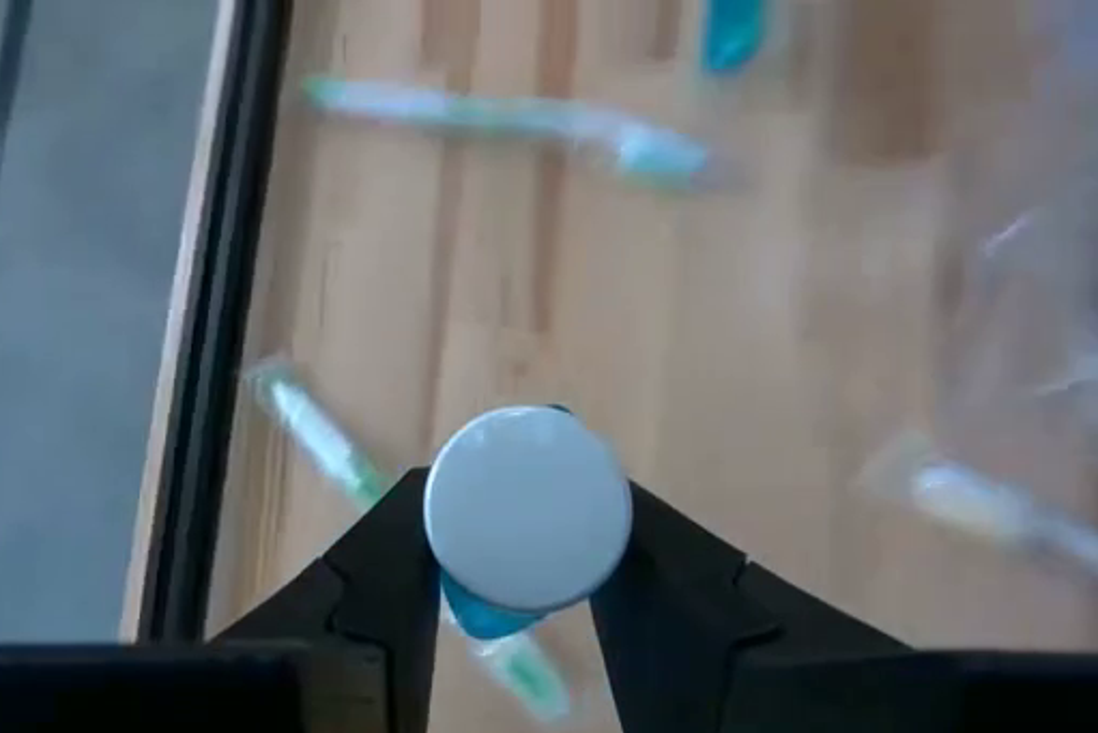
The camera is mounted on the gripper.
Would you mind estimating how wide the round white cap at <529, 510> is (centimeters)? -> ~2.2 cm
